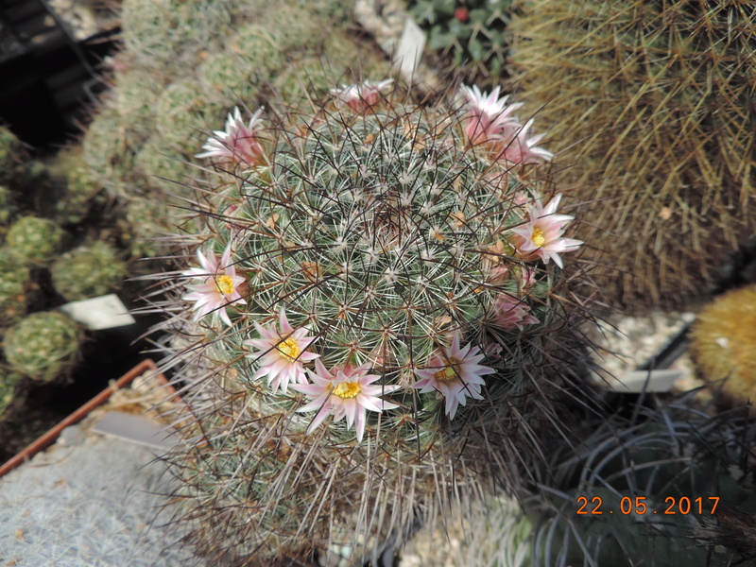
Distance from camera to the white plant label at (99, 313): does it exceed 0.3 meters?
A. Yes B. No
B
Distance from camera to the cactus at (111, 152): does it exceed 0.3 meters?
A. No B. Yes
A
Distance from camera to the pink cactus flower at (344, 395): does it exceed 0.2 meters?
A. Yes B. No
B
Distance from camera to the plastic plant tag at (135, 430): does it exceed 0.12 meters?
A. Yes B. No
A
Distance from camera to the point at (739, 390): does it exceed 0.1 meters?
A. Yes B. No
A
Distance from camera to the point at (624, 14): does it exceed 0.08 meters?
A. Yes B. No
A
